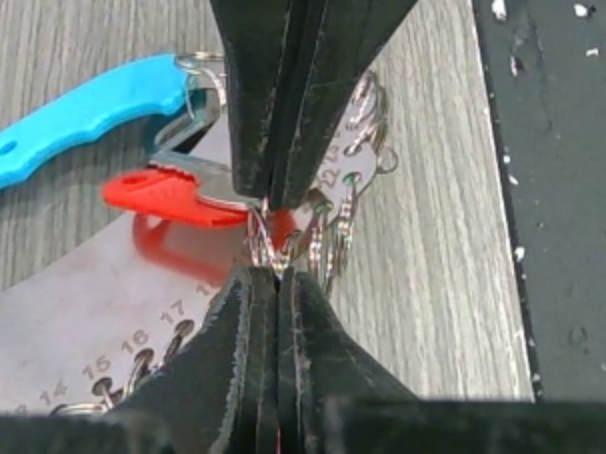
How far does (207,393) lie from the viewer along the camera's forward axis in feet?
0.286

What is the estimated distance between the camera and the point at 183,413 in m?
0.081

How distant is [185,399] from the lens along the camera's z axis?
85 millimetres

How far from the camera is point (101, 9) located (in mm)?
262

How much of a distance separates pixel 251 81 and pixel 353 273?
11.9 cm

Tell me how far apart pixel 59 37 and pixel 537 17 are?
6.38 inches

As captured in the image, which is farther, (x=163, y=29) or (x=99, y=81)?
(x=163, y=29)

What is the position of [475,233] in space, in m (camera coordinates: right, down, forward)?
(0.051, 0.002, 0.236)

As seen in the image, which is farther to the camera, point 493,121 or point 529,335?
point 493,121

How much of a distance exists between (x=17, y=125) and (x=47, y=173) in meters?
0.017

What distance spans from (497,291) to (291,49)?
0.137 m

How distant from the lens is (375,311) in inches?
8.86

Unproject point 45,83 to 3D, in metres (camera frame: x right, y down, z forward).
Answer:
(-0.083, -0.046, 0.250)

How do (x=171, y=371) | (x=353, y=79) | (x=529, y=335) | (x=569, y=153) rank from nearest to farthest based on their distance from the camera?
1. (x=171, y=371)
2. (x=353, y=79)
3. (x=529, y=335)
4. (x=569, y=153)

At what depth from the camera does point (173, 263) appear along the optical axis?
7.51 inches

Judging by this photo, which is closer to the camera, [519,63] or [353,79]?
[353,79]

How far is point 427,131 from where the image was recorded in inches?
9.79

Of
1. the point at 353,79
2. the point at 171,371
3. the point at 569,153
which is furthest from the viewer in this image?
the point at 569,153

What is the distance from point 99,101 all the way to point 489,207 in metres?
0.122

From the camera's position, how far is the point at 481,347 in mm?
223

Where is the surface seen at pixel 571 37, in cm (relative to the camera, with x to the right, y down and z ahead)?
(9.1, -6.5, 26.5)

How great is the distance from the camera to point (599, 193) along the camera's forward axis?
0.242 m

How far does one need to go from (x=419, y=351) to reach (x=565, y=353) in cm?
4.1
